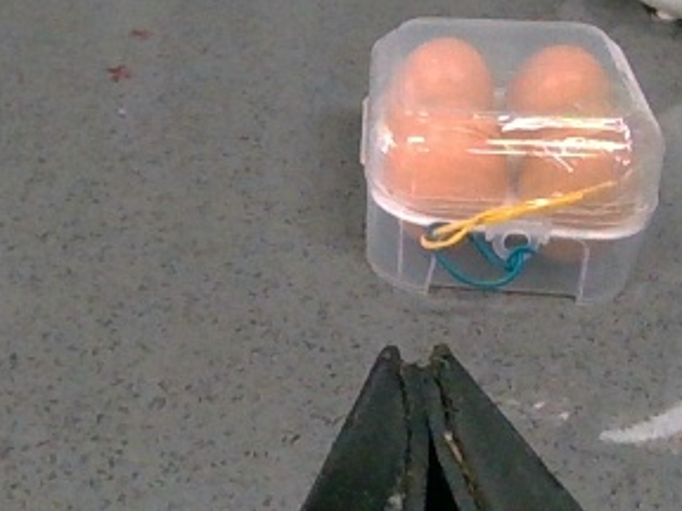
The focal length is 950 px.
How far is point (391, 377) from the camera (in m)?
0.09
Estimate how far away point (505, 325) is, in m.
0.32
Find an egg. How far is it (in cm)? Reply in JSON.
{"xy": [446, 74], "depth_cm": 34.6}
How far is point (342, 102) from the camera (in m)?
0.44
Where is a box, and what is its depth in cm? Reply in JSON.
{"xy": [515, 145], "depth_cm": 30.9}
